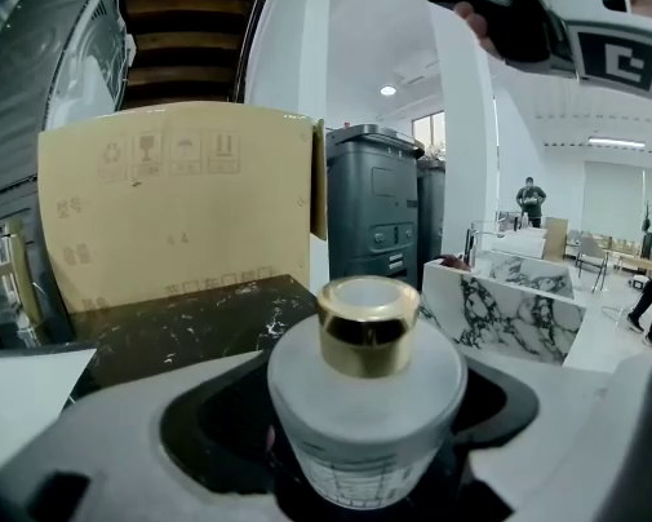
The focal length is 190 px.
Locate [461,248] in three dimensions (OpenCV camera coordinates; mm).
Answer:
(762, -67, 935)

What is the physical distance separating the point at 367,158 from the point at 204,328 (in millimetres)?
823

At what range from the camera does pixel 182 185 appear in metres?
0.262

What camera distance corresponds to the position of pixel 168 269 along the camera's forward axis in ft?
0.942

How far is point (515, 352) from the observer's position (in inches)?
13.52

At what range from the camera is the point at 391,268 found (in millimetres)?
943

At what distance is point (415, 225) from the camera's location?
0.987 meters

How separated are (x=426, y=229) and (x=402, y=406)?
56.49 inches

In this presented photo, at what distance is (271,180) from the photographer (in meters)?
0.333

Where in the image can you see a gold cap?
(369,322)

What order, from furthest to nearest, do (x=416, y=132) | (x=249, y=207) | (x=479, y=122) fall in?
(x=416, y=132), (x=479, y=122), (x=249, y=207)

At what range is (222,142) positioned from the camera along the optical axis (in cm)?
26.9

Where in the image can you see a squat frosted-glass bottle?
(369,396)

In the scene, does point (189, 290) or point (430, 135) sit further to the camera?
point (430, 135)

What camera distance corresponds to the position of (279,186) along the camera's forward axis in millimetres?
345

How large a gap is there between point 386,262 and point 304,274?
0.594 metres

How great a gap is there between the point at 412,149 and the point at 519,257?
0.717 metres

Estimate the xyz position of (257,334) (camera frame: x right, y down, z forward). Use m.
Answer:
(-0.074, 0.077, 0.197)

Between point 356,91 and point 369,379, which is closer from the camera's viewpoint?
point 369,379
